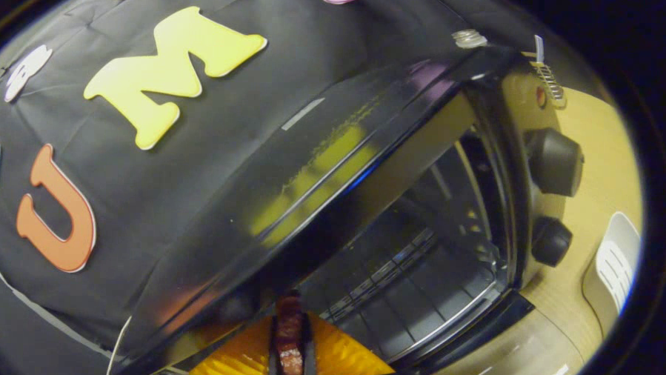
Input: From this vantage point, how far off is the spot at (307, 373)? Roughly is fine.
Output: 6 centimeters or so.
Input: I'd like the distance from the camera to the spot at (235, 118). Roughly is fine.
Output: Around 41 centimeters.
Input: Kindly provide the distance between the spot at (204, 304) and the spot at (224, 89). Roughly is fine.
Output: Estimated: 46 centimeters.
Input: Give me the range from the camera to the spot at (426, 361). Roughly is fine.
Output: The depth is 14 centimeters.
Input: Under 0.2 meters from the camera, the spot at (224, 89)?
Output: no
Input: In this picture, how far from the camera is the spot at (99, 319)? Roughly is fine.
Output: Looks like 32 centimeters.
